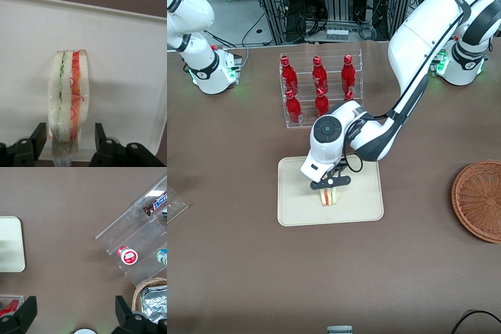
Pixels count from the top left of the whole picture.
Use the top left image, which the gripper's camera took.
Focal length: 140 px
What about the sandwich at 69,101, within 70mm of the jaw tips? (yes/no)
yes
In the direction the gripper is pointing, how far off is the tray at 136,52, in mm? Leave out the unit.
72
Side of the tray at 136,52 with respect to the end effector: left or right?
right
